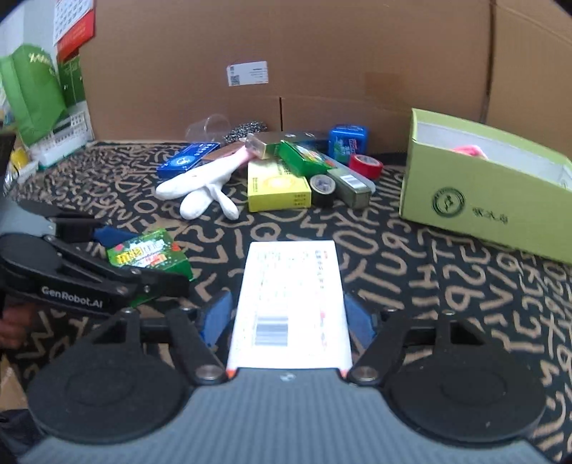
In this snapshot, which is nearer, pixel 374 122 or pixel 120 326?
pixel 120 326

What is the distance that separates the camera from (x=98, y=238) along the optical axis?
188 millimetres

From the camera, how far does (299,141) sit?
35.4 cm

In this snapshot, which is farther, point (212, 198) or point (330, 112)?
point (330, 112)

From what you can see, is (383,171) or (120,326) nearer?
(120,326)

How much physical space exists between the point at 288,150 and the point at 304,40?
199 mm

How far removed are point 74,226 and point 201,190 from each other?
15.2 centimetres

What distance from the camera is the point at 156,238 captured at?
20.9 centimetres

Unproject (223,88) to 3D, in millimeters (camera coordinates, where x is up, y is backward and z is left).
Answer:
(263, -432, 112)

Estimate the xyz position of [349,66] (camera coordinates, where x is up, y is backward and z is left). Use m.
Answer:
(0.247, -0.337, -0.097)

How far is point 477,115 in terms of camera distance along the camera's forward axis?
293 millimetres

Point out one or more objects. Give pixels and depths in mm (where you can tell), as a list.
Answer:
- white carton (291, 303)
- cardboard wall (286, 54): 357 mm

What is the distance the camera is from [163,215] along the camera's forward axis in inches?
11.05

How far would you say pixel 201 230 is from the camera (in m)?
0.250

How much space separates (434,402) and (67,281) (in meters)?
0.146

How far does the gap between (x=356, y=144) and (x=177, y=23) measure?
1.384ft

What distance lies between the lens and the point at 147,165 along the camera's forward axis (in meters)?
0.413

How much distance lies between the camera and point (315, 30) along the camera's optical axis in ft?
1.040
